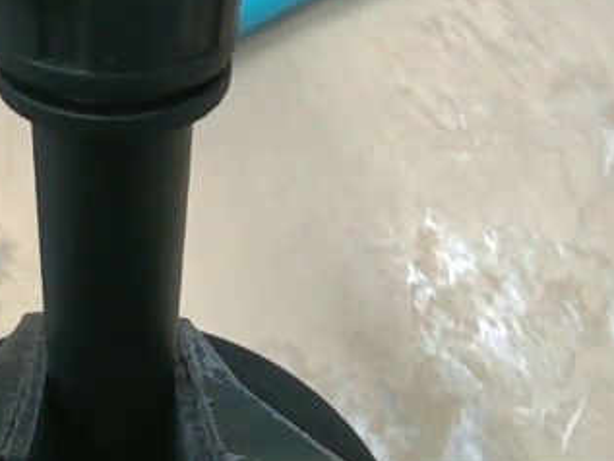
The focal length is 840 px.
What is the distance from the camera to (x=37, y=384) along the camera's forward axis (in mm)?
105

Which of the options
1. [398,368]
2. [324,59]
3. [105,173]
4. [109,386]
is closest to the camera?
[105,173]

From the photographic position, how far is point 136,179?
84 mm

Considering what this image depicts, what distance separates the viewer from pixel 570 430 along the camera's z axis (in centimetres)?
33.1

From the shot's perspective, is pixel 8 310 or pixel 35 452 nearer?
pixel 35 452

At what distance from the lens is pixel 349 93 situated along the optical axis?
1.322 ft

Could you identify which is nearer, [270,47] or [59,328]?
[59,328]

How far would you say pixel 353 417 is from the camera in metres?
0.350

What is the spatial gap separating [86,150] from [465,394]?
0.285 metres

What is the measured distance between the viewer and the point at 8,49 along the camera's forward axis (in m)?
0.073

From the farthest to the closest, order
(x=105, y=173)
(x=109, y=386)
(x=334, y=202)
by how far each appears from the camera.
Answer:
1. (x=334, y=202)
2. (x=109, y=386)
3. (x=105, y=173)

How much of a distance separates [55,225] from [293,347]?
282 millimetres

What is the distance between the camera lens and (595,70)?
0.379 metres

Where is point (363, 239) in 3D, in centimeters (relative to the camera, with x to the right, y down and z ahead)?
(2.2, 0.3, 37.5)

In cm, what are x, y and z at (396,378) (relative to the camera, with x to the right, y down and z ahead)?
(3.3, 5.8, 35.2)

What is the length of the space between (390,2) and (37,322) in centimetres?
32.0

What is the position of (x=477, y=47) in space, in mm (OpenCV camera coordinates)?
(74, -82, 395)

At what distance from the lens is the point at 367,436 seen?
34.7cm

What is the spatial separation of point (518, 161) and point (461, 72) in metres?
0.050

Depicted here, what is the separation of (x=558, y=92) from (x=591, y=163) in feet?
0.116

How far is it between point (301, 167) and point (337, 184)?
0.066 feet

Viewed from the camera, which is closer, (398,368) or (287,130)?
(398,368)

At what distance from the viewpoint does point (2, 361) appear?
11.0 centimetres
